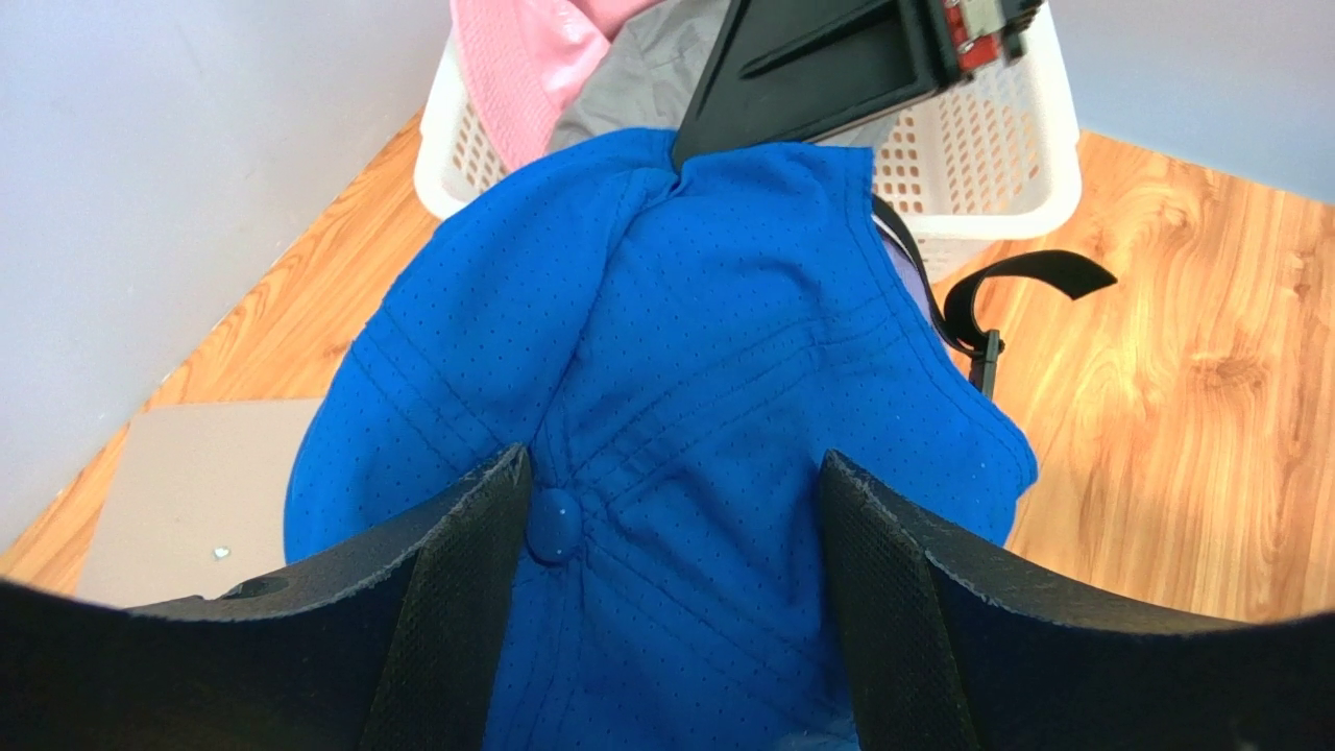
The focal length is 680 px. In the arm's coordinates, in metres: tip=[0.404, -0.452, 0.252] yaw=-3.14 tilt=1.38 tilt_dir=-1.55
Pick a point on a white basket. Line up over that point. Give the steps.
White basket: at (975, 158)
Spot straight below the gripper: (673, 468)
Error right in the picture ≈ 0.170 m
Error up in the picture ≈ 0.275 m
Picture right, in the arm's axes = (cos(yaw), sin(yaw)) = (cos(-3.14), sin(-3.14)) = (-1.000, -0.002)
Picture up, in the arm's axes = (-sin(yaw), cos(yaw)) = (0.002, -1.000)
Move = error right × picture right + error up × picture up = 0.170 × (-1.000, -0.002) + 0.275 × (0.002, -1.000) = (-0.169, -0.275) m
Target = tip + move = (0.404, -0.452) + (-0.169, -0.275) = (0.235, -0.727) m
Length of the move = √((-0.169)² + (-0.275)²) = 0.323 m
Lined up to begin with (within 0.02 m)? 0.323 ≥ 0.02, so no
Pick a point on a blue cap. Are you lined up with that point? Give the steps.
Blue cap: at (651, 321)
Spot straight below the gripper: (673, 468)
Error right in the picture ≈ -0.005 m
Error up in the picture ≈ 0.031 m
Picture right, in the arm's axes = (cos(yaw), sin(yaw)) = (cos(-3.14), sin(-3.14)) = (-1.000, -0.002)
Picture up, in the arm's axes = (-sin(yaw), cos(yaw)) = (0.002, -1.000)
Move = error right × picture right + error up × picture up = -0.005 × (-1.000, -0.002) + 0.031 × (0.002, -1.000) = (0.005, -0.031) m
Target = tip + move = (0.404, -0.452) + (0.005, -0.031) = (0.409, -0.483) m
Length of the move = √(0.005² + (-0.031)²) = 0.031 m
Lined up (within 0.02 m)? 0.031 ≥ 0.02, so no
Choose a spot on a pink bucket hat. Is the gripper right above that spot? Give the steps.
Pink bucket hat: at (535, 43)
Spot straight below the gripper: (673, 468)
Error right in the picture ≈ -0.107 m
Error up in the picture ≈ 0.348 m
Picture right, in the arm's axes = (cos(yaw), sin(yaw)) = (cos(-3.14), sin(-3.14)) = (-1.000, -0.002)
Picture up, in the arm's axes = (-sin(yaw), cos(yaw)) = (0.002, -1.000)
Move = error right × picture right + error up × picture up = -0.107 × (-1.000, -0.002) + 0.348 × (0.002, -1.000) = (0.108, -0.348) m
Target = tip + move = (0.404, -0.452) + (0.108, -0.348) = (0.512, -0.800) m
Length of the move = √(0.108² + (-0.348)²) = 0.364 m
Lined up (within 0.02 m)? 0.364 ≥ 0.02, so no
